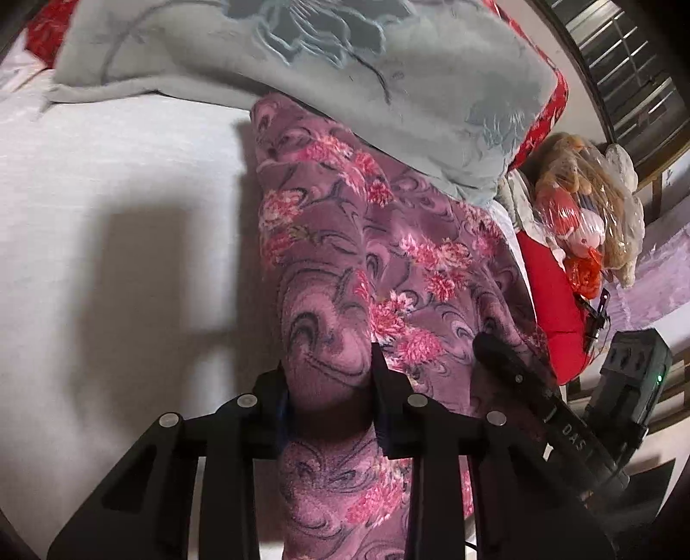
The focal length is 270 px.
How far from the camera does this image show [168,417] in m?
0.063

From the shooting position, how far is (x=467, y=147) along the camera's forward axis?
0.880 ft

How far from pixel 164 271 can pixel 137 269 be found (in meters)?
0.020

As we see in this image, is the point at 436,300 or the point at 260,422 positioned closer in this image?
the point at 260,422

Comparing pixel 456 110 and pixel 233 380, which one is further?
pixel 456 110

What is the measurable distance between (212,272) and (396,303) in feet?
0.382

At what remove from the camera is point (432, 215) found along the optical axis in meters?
0.197

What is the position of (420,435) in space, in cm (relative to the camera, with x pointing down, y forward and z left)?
(4.3, 6.2, -2.4)

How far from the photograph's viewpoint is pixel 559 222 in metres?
0.504

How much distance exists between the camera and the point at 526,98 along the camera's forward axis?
20.4 centimetres

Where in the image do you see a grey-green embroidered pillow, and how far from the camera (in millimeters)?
(345, 64), 189 millimeters

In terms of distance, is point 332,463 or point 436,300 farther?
point 436,300

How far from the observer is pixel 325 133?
6.32 inches

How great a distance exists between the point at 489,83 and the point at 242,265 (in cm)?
31.5

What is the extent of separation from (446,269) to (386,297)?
0.060m

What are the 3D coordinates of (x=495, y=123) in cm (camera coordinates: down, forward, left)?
(-19.2, 23.6, -19.3)

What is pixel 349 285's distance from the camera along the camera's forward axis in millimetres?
118

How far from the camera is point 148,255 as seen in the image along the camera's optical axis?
139mm
